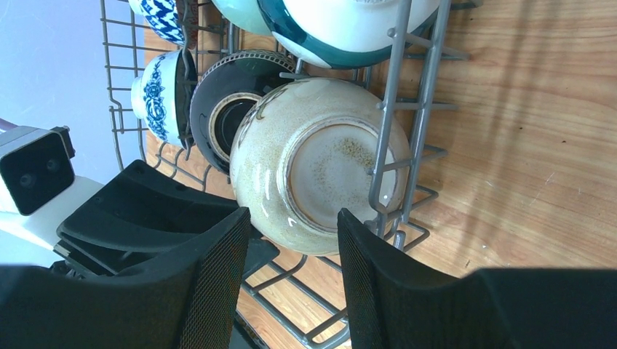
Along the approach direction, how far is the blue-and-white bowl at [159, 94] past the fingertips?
188 mm from the fingertips.
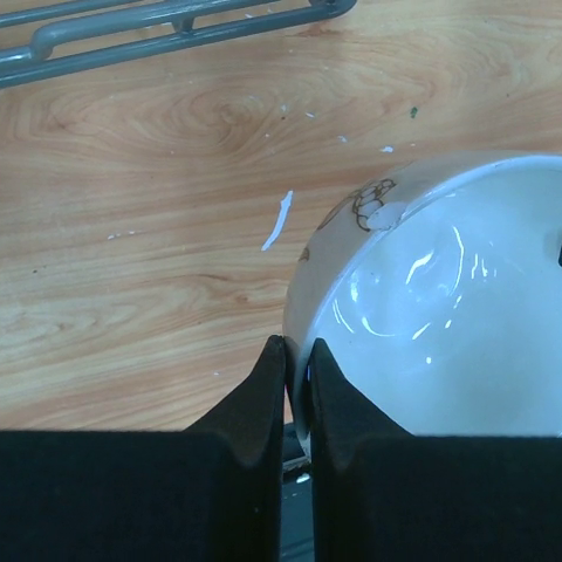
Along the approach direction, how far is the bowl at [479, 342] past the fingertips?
22 mm from the fingertips.
